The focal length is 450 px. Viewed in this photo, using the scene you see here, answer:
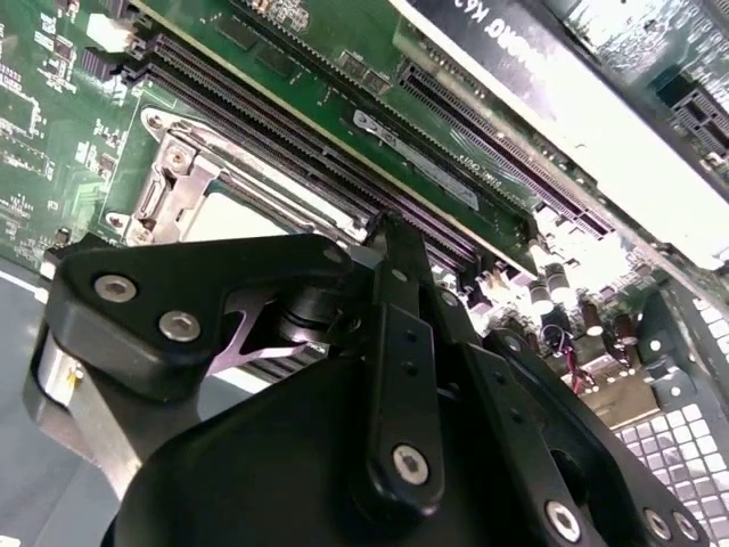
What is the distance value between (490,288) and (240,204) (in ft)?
0.321

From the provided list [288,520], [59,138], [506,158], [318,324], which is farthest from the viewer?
[59,138]

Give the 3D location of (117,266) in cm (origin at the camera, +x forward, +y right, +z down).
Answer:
(7.8, -4.3, -0.1)

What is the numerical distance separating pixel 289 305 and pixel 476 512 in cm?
6.0

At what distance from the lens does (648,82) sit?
12.8 centimetres

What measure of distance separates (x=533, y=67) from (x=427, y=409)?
56mm

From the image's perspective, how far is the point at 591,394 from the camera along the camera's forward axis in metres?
0.202

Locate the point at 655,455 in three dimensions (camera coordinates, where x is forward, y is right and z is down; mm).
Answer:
(167, 110, 69)

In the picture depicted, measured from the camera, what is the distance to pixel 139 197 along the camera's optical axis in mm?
175

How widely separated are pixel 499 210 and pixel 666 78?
59 millimetres

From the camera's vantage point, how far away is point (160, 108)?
153 millimetres

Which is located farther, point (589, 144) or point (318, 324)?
point (318, 324)

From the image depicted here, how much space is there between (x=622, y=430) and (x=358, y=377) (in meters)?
0.151

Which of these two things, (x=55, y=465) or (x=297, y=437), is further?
(x=55, y=465)

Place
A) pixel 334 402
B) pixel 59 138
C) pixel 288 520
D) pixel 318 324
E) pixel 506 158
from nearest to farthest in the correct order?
1. pixel 288 520
2. pixel 334 402
3. pixel 318 324
4. pixel 506 158
5. pixel 59 138

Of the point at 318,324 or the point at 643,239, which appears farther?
the point at 318,324

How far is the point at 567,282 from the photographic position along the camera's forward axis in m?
0.178

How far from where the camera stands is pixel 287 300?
0.108 meters

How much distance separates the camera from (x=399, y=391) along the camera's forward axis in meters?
0.077

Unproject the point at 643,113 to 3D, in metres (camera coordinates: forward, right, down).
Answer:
(0.069, 0.044, -0.024)

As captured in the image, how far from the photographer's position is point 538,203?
0.161 metres

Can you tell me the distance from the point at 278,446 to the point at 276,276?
4.0 cm

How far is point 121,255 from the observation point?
0.080m
